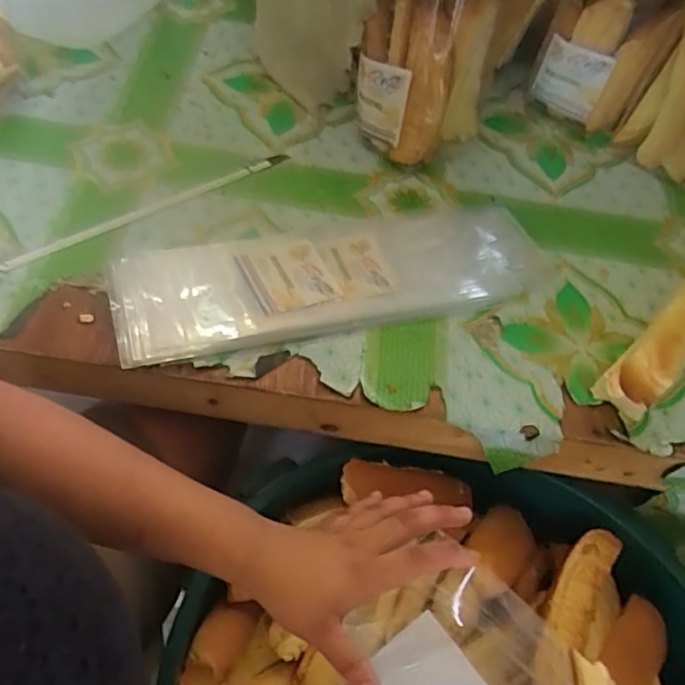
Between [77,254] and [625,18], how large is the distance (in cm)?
55.5

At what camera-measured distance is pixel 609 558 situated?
0.541 meters

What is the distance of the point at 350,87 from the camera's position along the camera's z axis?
681mm

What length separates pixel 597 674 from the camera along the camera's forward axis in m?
0.320

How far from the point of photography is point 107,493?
1.107 ft

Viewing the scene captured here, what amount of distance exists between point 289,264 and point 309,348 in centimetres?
8.0

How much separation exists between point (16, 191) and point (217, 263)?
22.2 centimetres

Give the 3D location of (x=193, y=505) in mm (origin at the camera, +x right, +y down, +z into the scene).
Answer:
(-91, 99, 357)

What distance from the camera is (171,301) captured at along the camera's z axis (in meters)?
0.475

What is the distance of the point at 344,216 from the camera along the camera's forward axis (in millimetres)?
580

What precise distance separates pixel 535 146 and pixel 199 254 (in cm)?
40.4

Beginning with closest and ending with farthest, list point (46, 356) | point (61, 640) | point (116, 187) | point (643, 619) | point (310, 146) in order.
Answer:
point (61, 640), point (46, 356), point (643, 619), point (116, 187), point (310, 146)

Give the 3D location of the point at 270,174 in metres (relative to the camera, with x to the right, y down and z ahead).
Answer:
(-0.075, -0.170, 0.613)

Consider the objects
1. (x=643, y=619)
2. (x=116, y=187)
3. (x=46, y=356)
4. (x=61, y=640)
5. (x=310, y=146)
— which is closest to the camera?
(x=61, y=640)

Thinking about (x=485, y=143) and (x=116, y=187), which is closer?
(x=116, y=187)

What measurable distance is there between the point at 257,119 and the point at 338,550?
1.565 ft

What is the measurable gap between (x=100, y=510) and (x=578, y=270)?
470 mm

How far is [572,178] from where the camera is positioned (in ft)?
2.208

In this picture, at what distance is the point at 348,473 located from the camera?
53.1 centimetres

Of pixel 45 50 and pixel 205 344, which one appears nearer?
pixel 205 344

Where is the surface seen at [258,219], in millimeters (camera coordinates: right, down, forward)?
(-81, -116, 573)

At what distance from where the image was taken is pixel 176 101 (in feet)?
2.118

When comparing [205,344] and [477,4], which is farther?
[477,4]
